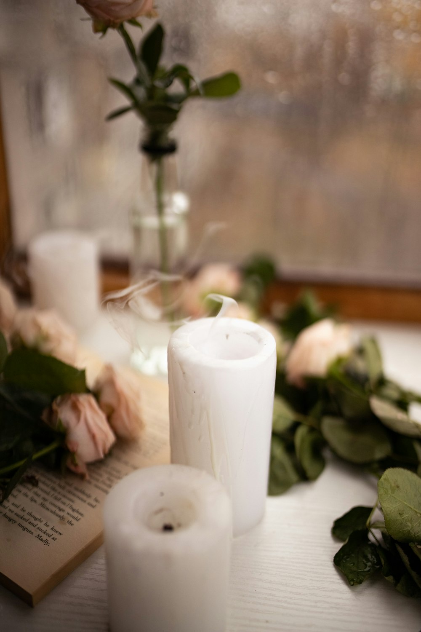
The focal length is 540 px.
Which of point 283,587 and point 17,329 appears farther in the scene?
point 17,329

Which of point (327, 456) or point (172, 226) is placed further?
point (172, 226)

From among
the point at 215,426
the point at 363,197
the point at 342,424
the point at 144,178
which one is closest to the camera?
the point at 215,426

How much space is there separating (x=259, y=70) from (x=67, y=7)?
0.21m

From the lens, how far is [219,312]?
0.36 metres

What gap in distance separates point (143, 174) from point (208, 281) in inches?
5.6

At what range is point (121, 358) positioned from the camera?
576mm

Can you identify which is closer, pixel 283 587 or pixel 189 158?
pixel 283 587

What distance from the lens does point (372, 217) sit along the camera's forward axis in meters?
0.64

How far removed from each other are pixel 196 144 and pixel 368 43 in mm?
212

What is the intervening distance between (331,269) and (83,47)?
383 millimetres

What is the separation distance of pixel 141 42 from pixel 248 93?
17 cm

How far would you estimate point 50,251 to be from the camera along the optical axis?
589 millimetres

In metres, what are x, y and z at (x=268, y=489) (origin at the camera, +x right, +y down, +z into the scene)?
(0.04, 0.13, 0.41)

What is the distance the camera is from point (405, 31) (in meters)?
0.56

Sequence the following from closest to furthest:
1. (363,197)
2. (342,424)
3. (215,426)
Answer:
(215,426), (342,424), (363,197)

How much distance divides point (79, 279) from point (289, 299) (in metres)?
0.26

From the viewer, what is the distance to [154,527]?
0.91ft

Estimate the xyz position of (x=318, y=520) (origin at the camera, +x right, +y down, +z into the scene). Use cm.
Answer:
(8, 15, 39)

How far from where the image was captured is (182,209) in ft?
1.80

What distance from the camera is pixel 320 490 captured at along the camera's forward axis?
16.5 inches

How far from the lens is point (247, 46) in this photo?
0.58 metres

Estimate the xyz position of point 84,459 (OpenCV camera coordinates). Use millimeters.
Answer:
(-90, 103, 386)
